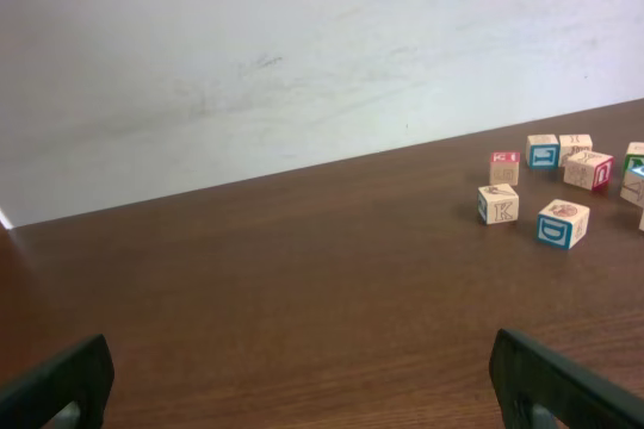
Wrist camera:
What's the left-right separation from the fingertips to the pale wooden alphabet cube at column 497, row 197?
Right by 196 millimeters.
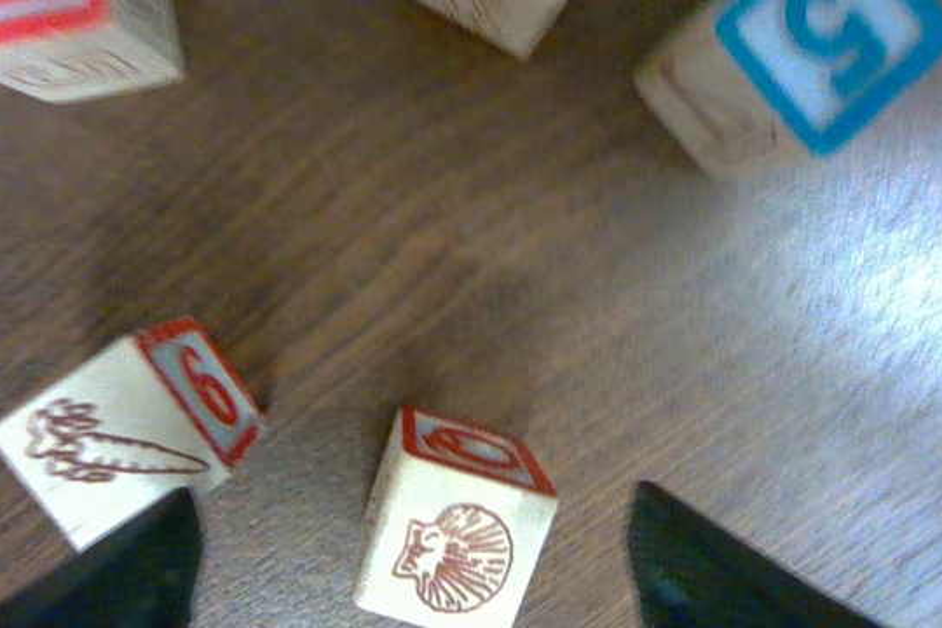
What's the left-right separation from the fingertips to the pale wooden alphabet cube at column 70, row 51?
Left by 58 millimeters.
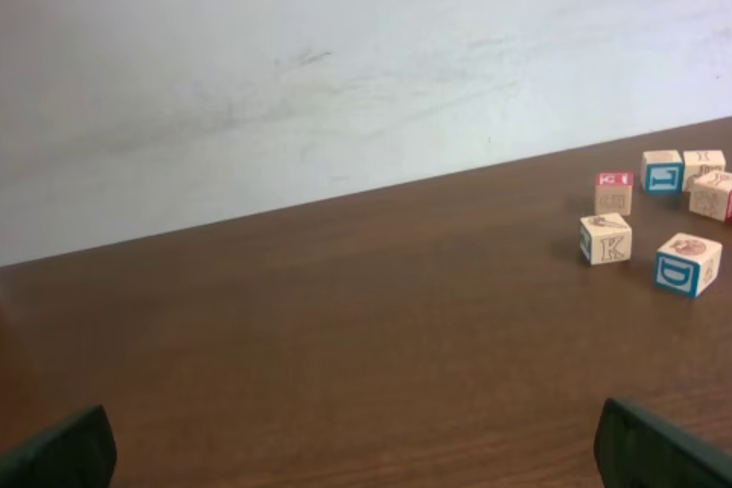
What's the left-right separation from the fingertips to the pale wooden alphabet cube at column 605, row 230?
Right by 196 millimeters.
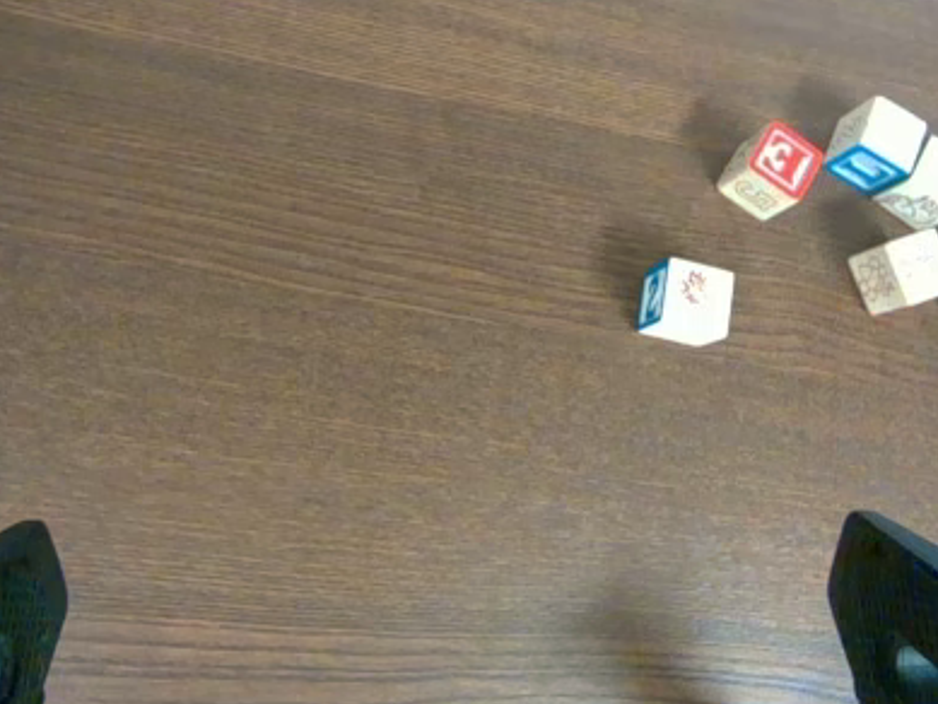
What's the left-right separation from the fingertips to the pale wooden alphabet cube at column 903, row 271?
Right by 211 millimeters.
